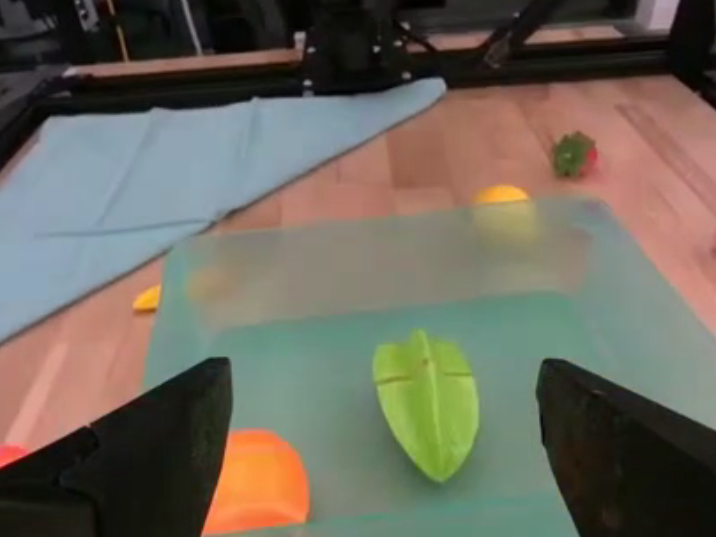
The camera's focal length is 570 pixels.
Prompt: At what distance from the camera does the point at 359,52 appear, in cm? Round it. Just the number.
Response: 62

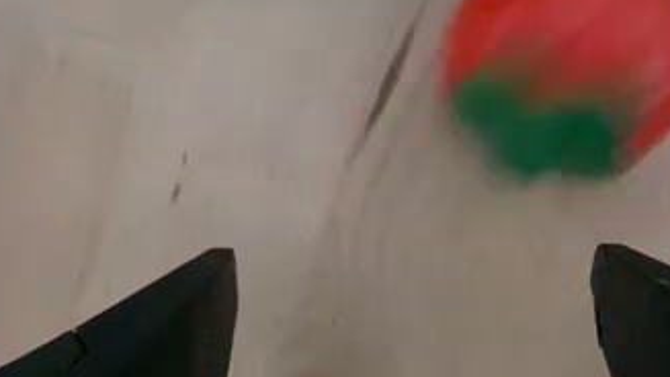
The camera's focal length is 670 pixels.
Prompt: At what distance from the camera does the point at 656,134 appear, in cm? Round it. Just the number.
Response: 13

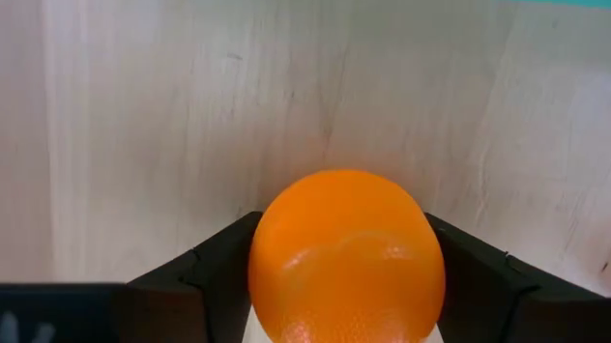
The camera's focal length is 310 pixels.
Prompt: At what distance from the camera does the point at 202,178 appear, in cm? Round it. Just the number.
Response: 11

